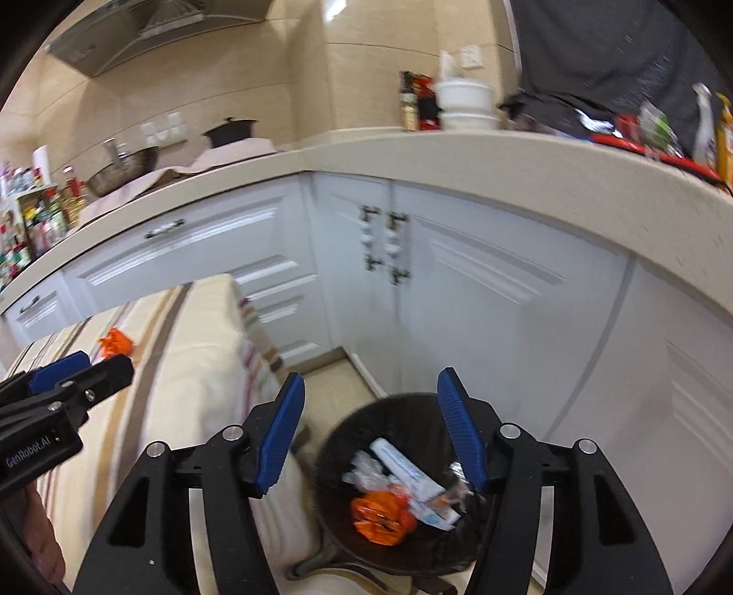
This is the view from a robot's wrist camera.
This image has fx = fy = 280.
**What is the true 3D distance from the spot at (156, 404) to the spot at (387, 360), in mm? No need to be exact. Answer in JSON.**
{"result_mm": 522}

**How far would I have to move to get from the spot at (380, 318) to the spot at (215, 223) in a straight line, in mm? No need to be exact. Answer in JSON.**
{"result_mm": 496}

**Depth reading at the spot at (215, 223), in mm? No need to be exact. Answer in JSON.**
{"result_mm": 636}

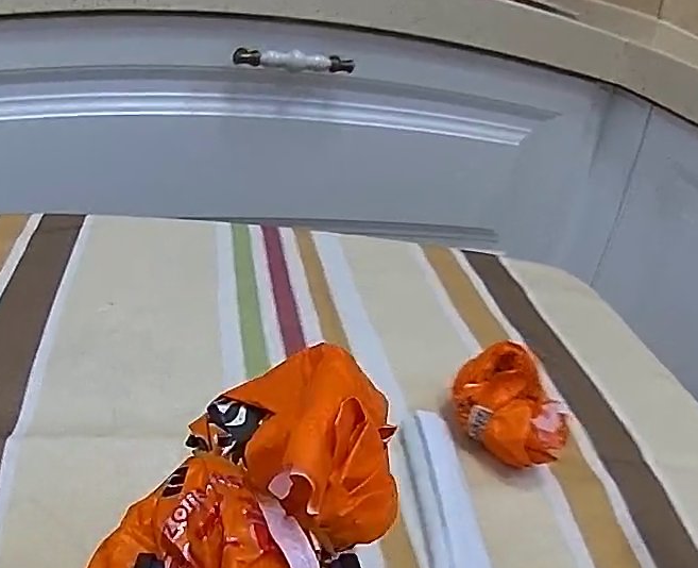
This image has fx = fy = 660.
**What is the true 3D distance from the spot at (242, 2) to the spot at (622, 279), in mm? No need to be exact. Answer in JSON.**
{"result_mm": 536}

**How far would I have to move to get from the spot at (606, 153) to the spot at (577, 97) in a straight line, in mm? No need to be exact. Answer in JSON.**
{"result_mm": 85}

**Depth reading at the spot at (606, 153), in mm? No need to be exact. Answer in JSON.**
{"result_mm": 788}

